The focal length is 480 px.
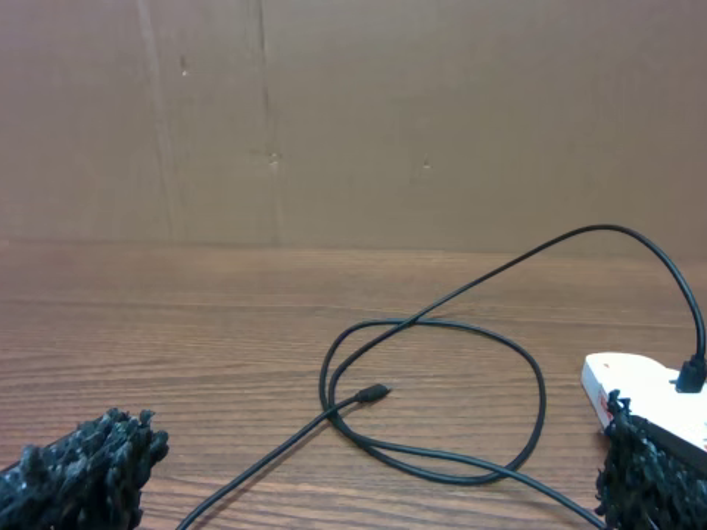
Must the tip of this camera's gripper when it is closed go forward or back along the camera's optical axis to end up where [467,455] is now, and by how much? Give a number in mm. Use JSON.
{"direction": "forward", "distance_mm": 222}

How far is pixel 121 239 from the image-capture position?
2.252 ft

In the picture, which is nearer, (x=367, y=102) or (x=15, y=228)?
(x=367, y=102)

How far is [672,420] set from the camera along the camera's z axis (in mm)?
274

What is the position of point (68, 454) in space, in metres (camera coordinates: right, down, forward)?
(-0.043, 0.029, 0.075)

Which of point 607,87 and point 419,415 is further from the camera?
point 607,87

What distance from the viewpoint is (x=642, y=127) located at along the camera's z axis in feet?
1.768

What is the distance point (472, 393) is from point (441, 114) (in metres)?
0.339

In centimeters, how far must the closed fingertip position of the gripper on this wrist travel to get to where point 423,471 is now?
24.1

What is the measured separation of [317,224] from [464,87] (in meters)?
0.251

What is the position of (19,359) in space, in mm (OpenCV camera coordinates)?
(-296, 85, 440)

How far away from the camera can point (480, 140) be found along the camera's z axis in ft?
1.868

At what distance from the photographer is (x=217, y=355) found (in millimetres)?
436

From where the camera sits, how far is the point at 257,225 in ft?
2.140

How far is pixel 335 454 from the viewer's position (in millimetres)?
328

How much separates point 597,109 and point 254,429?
1.645ft

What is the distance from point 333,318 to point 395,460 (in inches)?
7.48

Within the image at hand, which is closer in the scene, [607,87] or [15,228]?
[607,87]

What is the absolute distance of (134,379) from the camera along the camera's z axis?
41.0 centimetres

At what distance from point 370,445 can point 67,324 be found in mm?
344

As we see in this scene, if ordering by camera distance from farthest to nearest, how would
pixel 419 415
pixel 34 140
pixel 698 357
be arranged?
pixel 34 140, pixel 419 415, pixel 698 357

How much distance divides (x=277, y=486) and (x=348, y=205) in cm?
38.8

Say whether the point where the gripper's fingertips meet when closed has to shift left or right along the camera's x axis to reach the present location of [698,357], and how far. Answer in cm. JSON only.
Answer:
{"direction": "right", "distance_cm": 20.6}

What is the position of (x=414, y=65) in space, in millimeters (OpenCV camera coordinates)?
(71, -230, 546)

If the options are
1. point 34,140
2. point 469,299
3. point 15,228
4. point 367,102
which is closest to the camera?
point 469,299

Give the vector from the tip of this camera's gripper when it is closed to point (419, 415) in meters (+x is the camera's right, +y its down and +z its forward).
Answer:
(0.044, 0.079, 0.263)

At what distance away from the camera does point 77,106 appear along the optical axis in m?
0.617
